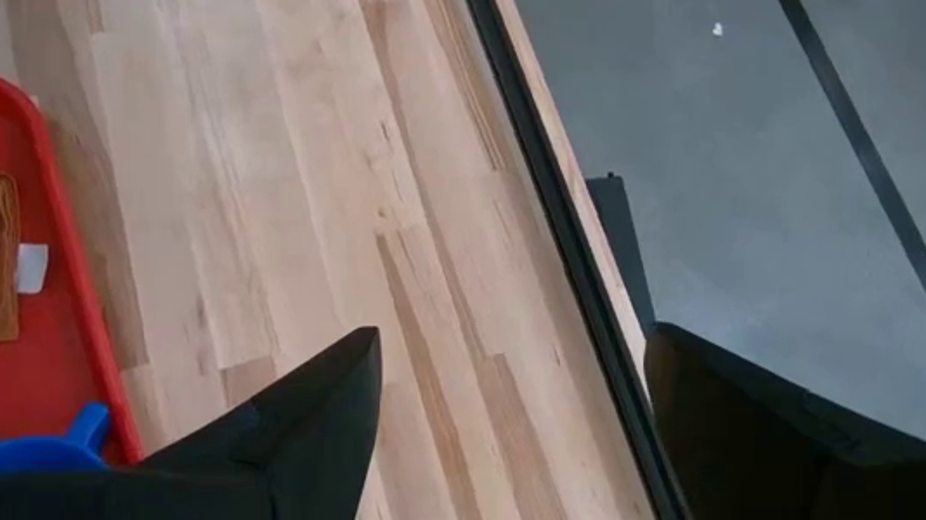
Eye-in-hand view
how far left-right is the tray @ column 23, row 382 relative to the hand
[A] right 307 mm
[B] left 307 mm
B
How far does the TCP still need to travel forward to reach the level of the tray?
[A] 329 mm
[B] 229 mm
B
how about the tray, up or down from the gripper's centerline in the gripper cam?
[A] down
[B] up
A
